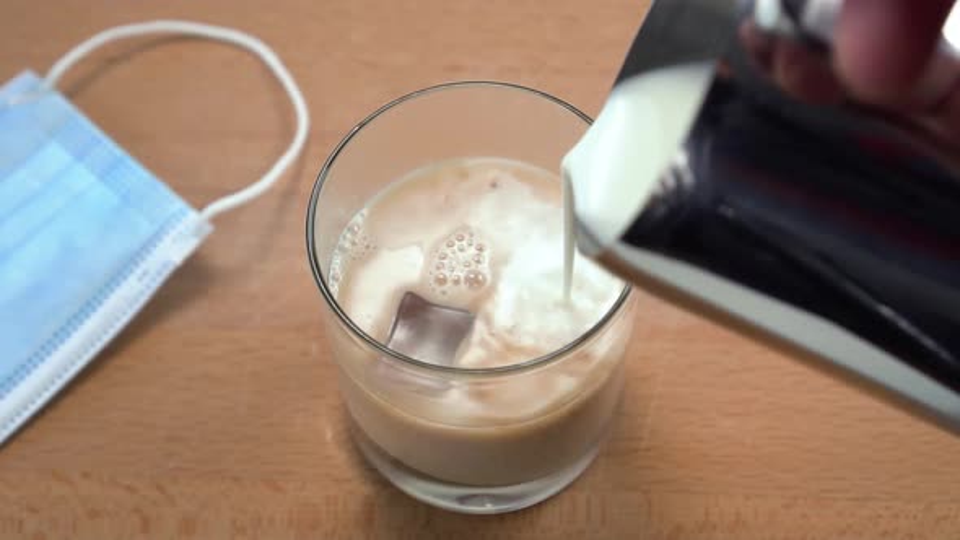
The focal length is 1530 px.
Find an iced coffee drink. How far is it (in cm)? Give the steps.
Position in the image: (506, 347)
Edges: (428, 161), (519, 506)
Apparent size = √((519 − 428)² + (506 − 161)²) = 357 px
Actual size ≈ 10.2 cm
Distance from the camera = focal length × actual size / apparent size = 1530 × 10.2 / 357 = 43.7 cm
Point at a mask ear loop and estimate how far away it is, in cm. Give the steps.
Position in the image: (223, 38)
Edges: (103, 31), (301, 148)
Apparent size = √((301 − 103)² + (148 − 31)²) = 230 px
Actual size ≈ 8.1 cm
Distance from the camera = focal length × actual size / apparent size = 1530 × 8.1 / 230 = 53.9 cm
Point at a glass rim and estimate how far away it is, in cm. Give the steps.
Position in the image: (375, 340)
Edges: (355, 126), (528, 370)
Apparent size = √((528 − 355)² + (370 − 126)²) = 299 px
Actual size ≈ 7.7 cm
Distance from the camera = focal length × actual size / apparent size = 1530 × 7.7 / 299 = 39.4 cm
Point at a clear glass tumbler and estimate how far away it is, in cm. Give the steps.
Position in the image: (456, 404)
Edges: (423, 91), (498, 511)
Apparent size = √((498 − 423)² + (511 − 91)²) = 427 px
Actual size ≈ 12.0 cm
Distance from the camera = focal length × actual size / apparent size = 1530 × 12.0 / 427 = 43.0 cm
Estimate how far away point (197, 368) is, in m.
0.48
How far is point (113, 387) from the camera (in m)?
0.48
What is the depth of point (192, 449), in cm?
46.5
